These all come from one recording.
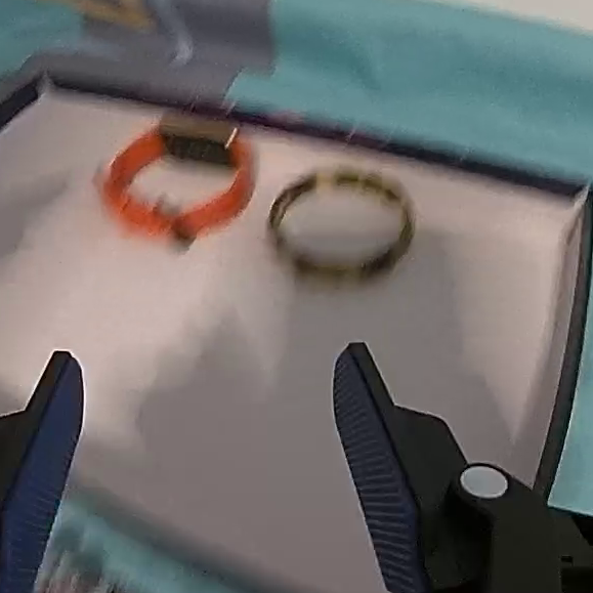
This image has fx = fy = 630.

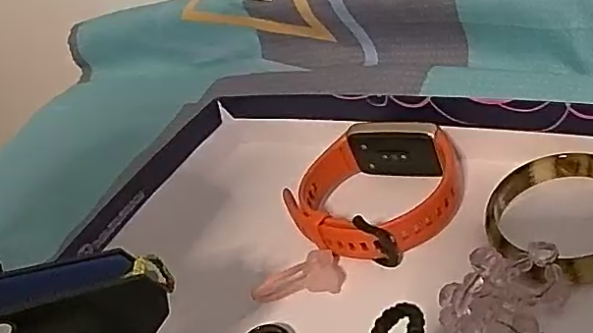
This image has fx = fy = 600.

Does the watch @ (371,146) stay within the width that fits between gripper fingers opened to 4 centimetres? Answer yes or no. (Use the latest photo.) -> No
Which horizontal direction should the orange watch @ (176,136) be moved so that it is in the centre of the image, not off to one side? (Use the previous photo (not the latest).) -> Right
